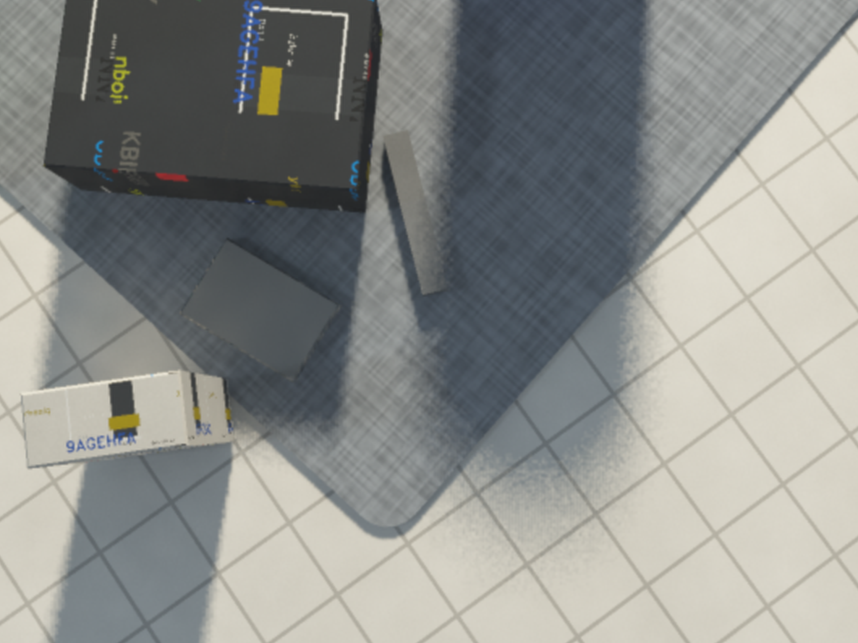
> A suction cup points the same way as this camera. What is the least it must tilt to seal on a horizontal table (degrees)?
5°
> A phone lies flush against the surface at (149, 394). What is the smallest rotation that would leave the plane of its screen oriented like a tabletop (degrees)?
0°
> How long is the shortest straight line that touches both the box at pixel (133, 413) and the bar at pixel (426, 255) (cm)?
8.0cm
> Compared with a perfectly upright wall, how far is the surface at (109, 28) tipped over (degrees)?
90°
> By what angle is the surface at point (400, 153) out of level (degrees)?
0°
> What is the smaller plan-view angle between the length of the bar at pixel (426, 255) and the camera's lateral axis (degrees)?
76°
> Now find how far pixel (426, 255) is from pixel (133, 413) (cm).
12.7cm
